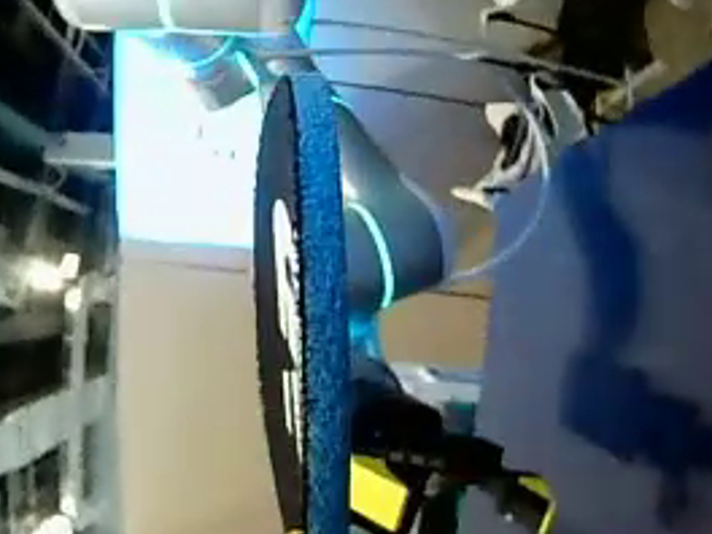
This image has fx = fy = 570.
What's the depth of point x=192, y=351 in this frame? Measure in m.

2.3 meters

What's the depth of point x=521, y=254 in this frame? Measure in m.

0.9 meters

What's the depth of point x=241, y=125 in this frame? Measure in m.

1.9 meters

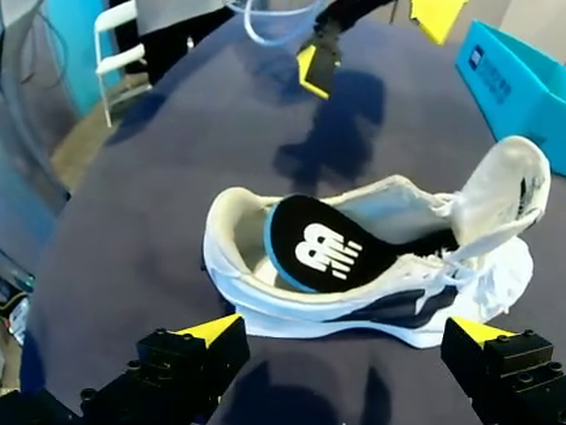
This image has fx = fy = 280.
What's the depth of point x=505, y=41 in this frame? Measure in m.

0.4 meters

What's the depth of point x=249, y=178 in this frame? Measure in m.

0.3 meters

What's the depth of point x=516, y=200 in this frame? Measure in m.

0.1 meters

